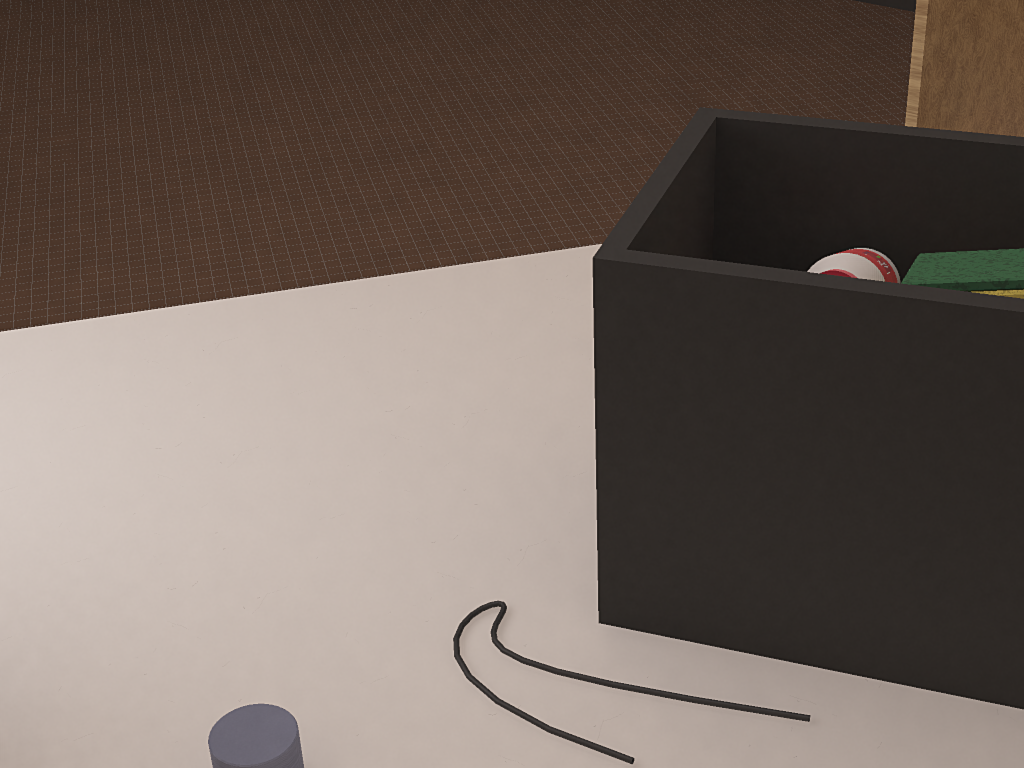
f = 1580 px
(1) Compute the depth of the spot at pixel [140, 147] in camera coordinates.
Solution: around 320.5 centimetres
(2) In this picture, how far from the camera is the spot at pixel [302, 255]?
Solution: around 274.5 centimetres
(3) i need the depth for the spot at pixel [585, 476]
Solution: around 97.4 centimetres
(4) From the camera's point of view, which is nearer: the spot at pixel [386, 438] or the spot at pixel [893, 455]?
Solution: the spot at pixel [893, 455]
(5) Could you tell me how far apart the spot at pixel [386, 438] and the spot at pixel [302, 255] really are?
Solution: around 176.6 centimetres
(6) What's the distance to the spot at pixel [682, 370] from the camera position?
Solution: around 75.4 centimetres
(7) Distance from camera to the spot at pixel [602, 474]: does it exceed 40 centimetres?
Solution: yes
(8) How far off is the spot at pixel [893, 455] from the spot at pixel [140, 147]?
Solution: around 268.9 centimetres
